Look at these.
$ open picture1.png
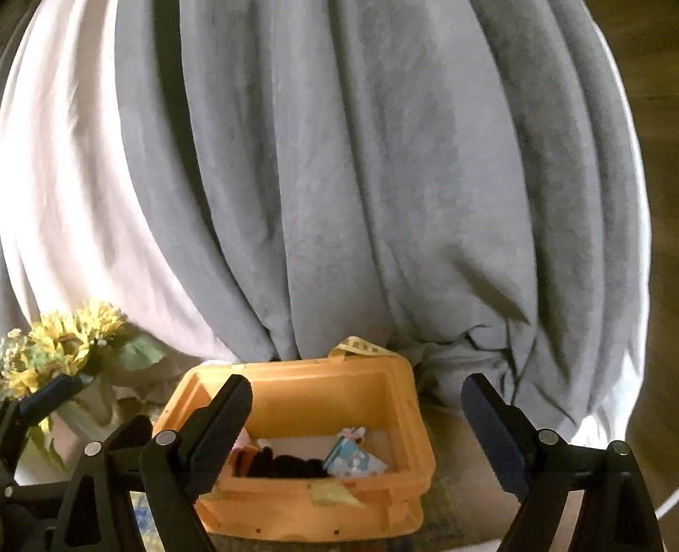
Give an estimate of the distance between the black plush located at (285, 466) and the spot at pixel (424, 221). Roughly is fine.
33cm
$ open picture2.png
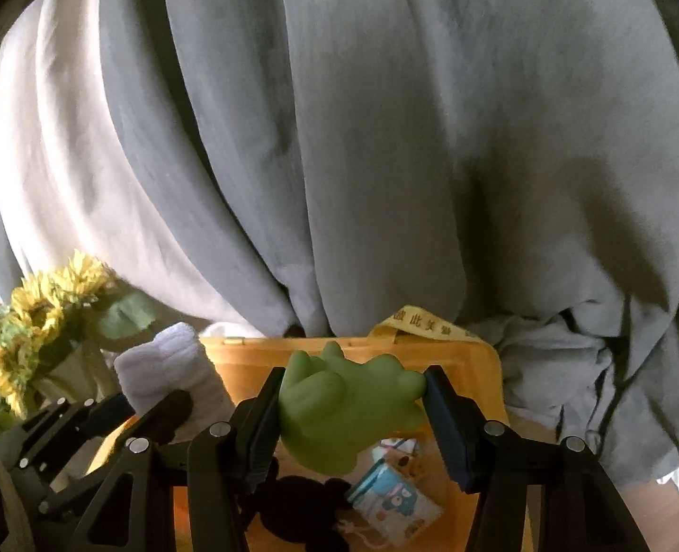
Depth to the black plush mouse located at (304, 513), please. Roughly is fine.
18cm
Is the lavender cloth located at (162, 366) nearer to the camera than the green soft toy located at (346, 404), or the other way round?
the green soft toy
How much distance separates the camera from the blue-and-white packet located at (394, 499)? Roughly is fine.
17cm
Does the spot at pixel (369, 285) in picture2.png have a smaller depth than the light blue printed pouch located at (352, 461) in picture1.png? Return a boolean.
true
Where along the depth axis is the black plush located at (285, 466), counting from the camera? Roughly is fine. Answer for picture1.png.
29cm
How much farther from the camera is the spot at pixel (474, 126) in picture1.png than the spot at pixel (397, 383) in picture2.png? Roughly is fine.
12cm
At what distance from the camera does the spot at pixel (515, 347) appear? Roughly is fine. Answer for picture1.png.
33cm
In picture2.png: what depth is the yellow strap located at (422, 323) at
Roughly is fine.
20cm
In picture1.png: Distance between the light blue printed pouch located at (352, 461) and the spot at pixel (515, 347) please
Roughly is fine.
26cm
